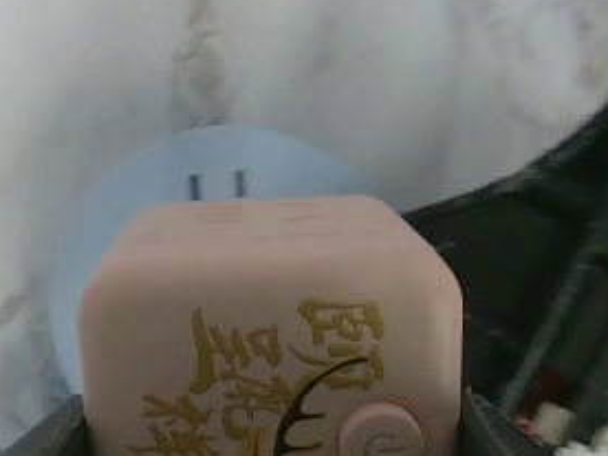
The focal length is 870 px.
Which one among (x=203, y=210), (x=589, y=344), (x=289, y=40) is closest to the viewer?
(x=203, y=210)

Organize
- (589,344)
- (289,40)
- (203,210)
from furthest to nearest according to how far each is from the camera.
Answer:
(289,40)
(589,344)
(203,210)

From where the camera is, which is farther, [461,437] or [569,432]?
[569,432]

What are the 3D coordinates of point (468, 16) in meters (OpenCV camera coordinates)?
(0.059, -0.075, 0.319)

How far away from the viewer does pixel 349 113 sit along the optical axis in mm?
301

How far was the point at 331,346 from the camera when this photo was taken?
11.9 centimetres

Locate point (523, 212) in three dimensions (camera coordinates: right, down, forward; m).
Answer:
(0.055, -0.004, 0.219)

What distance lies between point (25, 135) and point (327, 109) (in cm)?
9.9

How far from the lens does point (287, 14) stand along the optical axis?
294mm

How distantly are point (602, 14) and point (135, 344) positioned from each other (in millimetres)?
280

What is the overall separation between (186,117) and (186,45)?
0.023 m

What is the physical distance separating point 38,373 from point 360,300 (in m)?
0.173

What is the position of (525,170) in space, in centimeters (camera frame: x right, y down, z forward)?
(5.5, -1.4, 21.6)

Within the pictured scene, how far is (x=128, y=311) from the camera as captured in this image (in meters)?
0.116

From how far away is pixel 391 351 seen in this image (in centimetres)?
12.0

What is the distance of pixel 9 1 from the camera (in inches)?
10.35

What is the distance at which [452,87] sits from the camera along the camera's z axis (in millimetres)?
316

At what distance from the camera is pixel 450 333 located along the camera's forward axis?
121 millimetres

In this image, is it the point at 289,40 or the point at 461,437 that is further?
the point at 289,40

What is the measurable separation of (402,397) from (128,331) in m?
0.039

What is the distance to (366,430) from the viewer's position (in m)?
0.120

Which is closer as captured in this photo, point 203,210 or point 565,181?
point 203,210

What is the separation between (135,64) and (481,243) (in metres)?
0.125
